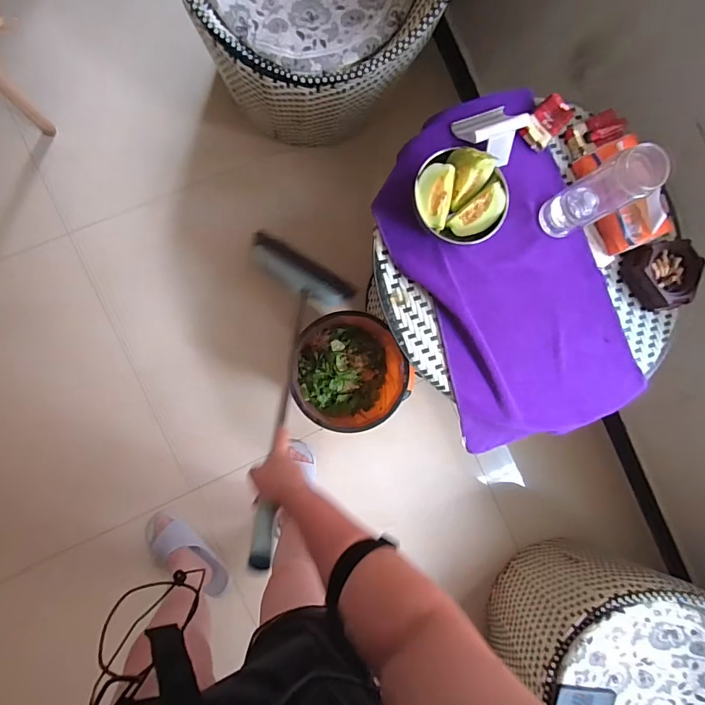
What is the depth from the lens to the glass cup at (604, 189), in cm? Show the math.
Opposite edges: (538, 221), (669, 157)
Actual size across the view ≈ 22.3 cm
Size in the image = √((669 − 538)² + (221 − 157)²) = 146 px
Focal length ≈ 420 px
Distance from the camera = focal length × actual size / size in the image = 420 × 22.3 / 146 = 64.2 cm
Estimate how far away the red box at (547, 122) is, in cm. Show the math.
Opposite edges: (525, 142), (566, 102)
Actual size across the view ≈ 9.6 cm
Size in the image = √((566 − 525)² + (142 − 102)²) = 57 px
Distance from the camera = focal length × actual size / size in the image = 420 × 9.6 / 57 = 70.7 cm
